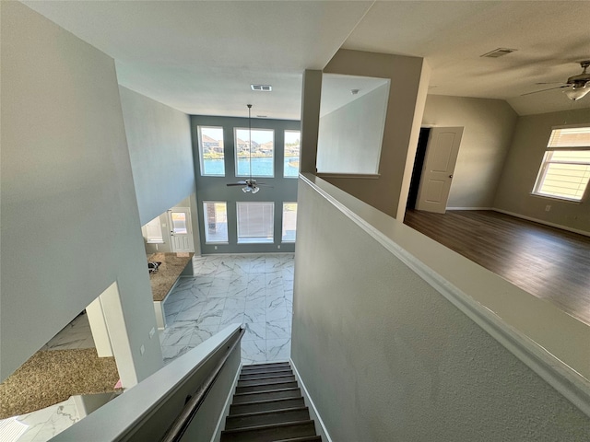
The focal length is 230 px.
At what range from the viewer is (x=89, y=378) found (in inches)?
131

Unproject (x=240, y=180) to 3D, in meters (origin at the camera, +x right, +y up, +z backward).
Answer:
(-2.04, 1.49, -8.38)

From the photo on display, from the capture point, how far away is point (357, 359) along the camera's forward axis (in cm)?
126

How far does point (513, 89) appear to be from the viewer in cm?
425

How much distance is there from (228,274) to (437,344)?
7.62m

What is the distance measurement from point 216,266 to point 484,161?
834 cm

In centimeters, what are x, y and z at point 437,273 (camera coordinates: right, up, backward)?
(42, -15, -67)

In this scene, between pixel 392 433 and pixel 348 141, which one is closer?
pixel 392 433

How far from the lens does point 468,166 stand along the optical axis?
5141mm

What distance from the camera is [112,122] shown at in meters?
2.50

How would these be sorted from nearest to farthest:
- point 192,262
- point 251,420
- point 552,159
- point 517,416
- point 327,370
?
point 517,416, point 327,370, point 251,420, point 552,159, point 192,262

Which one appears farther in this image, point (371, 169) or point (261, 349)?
point (261, 349)

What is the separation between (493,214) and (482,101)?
248cm

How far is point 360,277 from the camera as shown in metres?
1.19

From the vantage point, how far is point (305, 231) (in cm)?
261

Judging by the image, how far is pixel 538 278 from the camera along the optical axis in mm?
2264

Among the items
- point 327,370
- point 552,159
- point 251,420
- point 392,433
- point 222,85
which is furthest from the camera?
point 552,159

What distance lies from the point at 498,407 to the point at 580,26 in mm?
3775

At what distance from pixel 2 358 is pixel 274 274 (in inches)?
258

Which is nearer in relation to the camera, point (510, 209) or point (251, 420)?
point (251, 420)

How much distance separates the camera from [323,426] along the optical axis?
189cm

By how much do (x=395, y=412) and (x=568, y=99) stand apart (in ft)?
21.3

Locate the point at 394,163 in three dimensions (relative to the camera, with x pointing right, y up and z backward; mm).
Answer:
(1521, 884, -3459)
